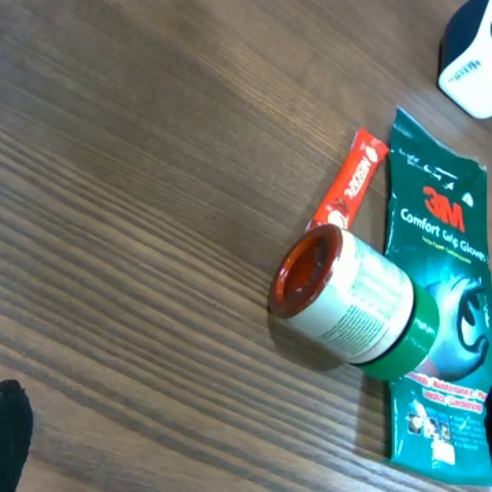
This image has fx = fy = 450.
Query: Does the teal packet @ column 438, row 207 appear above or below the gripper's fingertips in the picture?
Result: above
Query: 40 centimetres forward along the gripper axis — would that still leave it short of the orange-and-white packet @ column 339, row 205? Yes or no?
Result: no
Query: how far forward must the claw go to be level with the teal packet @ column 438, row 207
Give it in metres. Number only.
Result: 0.29
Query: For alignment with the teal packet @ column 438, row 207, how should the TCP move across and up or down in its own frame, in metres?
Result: right: 0.15, then down: 0.07
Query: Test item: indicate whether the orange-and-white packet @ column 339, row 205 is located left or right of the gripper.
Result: right
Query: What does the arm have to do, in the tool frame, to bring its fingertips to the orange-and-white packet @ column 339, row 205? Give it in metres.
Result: right: 0.06, then down: 0.04, then forward: 0.24
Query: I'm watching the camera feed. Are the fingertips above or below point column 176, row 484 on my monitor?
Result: above
